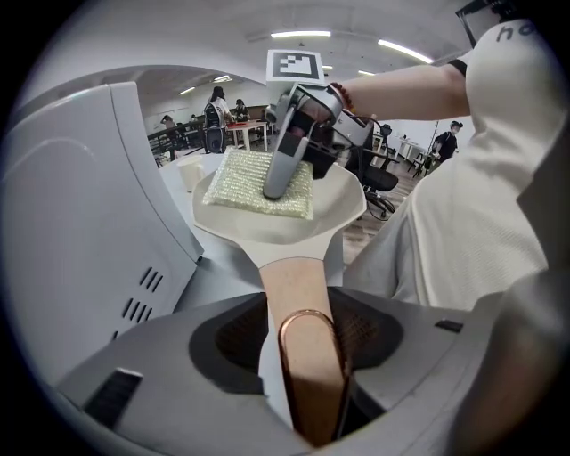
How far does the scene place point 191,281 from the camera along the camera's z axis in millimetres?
171

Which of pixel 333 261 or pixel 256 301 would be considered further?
pixel 333 261

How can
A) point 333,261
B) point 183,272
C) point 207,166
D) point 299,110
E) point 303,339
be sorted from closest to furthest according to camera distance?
point 303,339, point 299,110, point 183,272, point 333,261, point 207,166

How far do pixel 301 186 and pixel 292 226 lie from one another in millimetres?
112

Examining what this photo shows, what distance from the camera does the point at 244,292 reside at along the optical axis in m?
0.169

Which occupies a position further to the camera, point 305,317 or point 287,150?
point 287,150

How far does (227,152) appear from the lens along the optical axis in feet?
0.518

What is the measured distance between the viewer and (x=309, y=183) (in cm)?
17.4

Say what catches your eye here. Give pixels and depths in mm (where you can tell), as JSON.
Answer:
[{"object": "cream pan", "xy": [276, 232]}, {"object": "flat glittery yellow-green scrubber", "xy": [259, 183], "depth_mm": 158}]

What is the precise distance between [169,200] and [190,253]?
81 millimetres

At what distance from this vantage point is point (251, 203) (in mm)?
155

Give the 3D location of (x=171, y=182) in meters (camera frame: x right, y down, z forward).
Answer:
(-0.496, -0.176, 0.425)

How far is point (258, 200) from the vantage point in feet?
0.513

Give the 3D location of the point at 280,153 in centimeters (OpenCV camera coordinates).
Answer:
(-1.4, -7.7, 13.5)

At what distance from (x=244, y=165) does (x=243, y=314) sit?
163 millimetres

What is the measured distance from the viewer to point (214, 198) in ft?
0.471

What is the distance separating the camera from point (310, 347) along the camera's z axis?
0.261 feet

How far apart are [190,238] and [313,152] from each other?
0.213m
